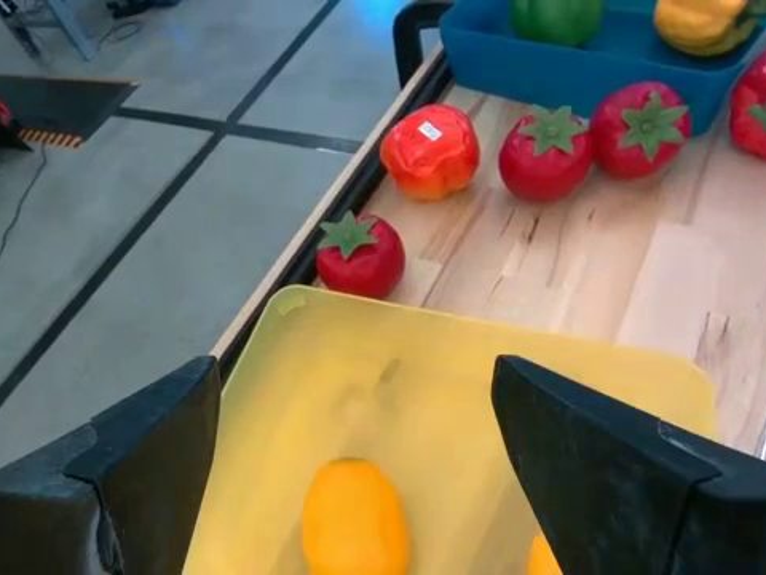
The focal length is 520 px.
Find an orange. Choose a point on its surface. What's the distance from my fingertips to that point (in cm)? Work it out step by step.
Where the fingertips would meet: pixel (356, 383), depth ≈ 11.0 cm
Orange: pixel (356, 515), depth ≈ 27.4 cm
Forward = object depth − fingertip depth = 27.4 − 11.0 = 16.4 cm
Right of the fingertips ≈ 1.6 cm
Down from the fingertips ≈ 9.9 cm
Straight-line distance = √(forward² + right² + down²) = √(16.4² + 1.6² + 9.9²) = 19.2 cm
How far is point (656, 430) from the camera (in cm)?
7.1
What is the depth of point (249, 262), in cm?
165.5
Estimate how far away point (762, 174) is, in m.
0.379
